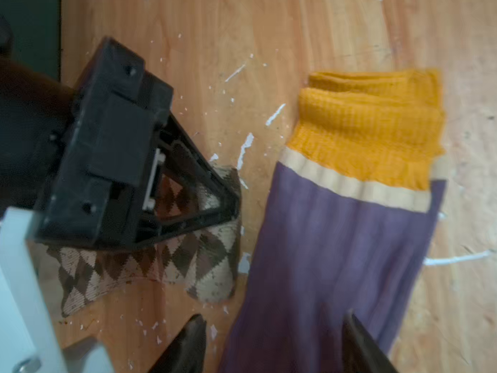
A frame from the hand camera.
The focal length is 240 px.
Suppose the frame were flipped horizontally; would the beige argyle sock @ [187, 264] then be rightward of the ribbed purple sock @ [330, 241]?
Yes.
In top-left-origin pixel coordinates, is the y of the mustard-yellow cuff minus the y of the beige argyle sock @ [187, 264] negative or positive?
Negative.
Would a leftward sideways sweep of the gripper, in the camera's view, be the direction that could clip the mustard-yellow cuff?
No.
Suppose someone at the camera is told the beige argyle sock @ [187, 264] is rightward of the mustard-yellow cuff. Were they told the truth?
No.
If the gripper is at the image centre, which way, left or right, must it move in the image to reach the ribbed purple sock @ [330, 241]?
Right.
